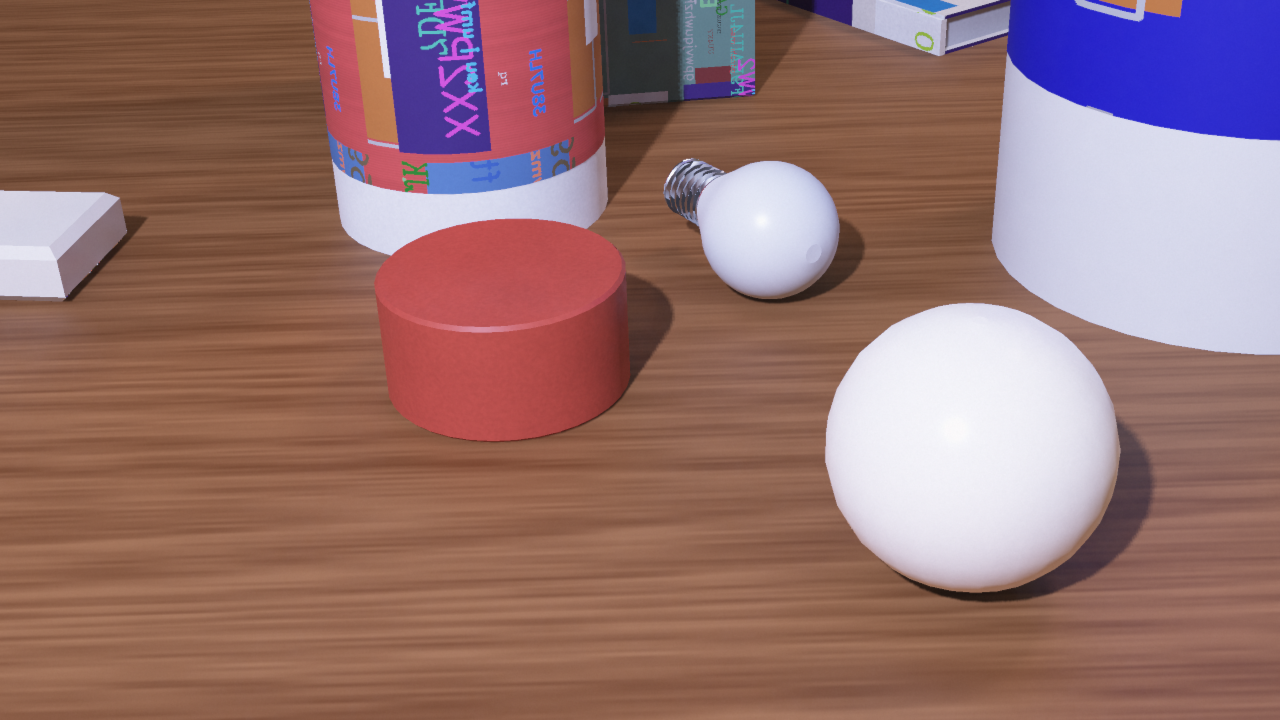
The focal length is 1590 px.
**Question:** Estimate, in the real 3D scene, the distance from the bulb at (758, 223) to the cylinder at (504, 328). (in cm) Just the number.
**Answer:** 5.9

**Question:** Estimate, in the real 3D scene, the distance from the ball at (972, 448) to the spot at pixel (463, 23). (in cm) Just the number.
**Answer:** 14.4

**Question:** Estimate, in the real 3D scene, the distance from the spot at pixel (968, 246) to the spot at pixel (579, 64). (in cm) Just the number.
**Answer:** 8.7

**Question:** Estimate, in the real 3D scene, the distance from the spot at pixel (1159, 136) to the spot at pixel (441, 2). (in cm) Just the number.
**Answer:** 13.1

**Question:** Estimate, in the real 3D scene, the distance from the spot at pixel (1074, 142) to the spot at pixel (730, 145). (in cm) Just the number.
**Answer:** 10.8

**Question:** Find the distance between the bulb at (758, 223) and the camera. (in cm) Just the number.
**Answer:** 28.7

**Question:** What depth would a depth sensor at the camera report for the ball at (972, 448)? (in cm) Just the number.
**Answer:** 20.0

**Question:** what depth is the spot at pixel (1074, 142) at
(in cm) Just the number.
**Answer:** 28.1

